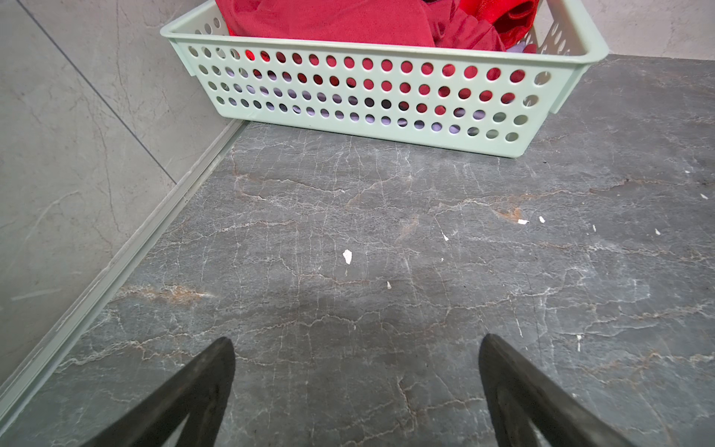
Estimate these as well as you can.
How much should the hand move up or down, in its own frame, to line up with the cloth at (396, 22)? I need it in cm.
The up/down offset of the cloth at (396, 22) from the tool axis, in the gripper's frame, is 12.5 cm up.
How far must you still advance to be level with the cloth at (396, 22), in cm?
The cloth at (396, 22) is 16.9 cm ahead.
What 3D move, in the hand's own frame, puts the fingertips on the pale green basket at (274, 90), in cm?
It's 7.5 cm left, 8.0 cm up and 19.9 cm forward.
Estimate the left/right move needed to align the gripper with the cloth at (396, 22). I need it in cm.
3.3 cm right, roughly.
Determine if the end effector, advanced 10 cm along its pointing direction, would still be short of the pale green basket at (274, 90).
yep
